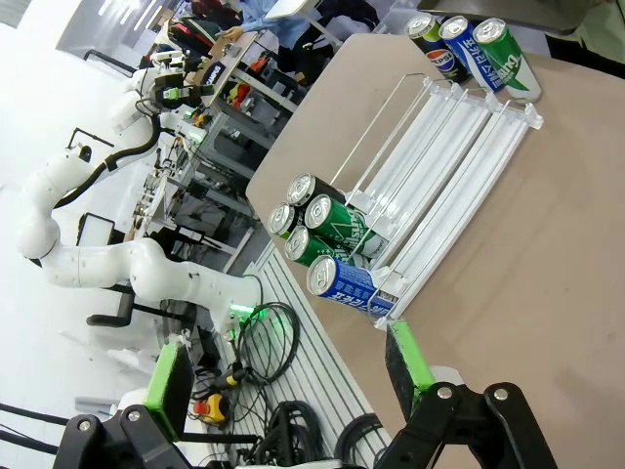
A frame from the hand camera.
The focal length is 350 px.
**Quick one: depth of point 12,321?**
The camera is separated from point 12,321 by 2.165 m.

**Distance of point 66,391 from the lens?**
Point 66,391 is at a depth of 2.274 m.

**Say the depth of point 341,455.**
The distance between the lens and point 341,455 is 0.620 m.

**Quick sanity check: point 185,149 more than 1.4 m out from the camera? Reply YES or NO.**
YES

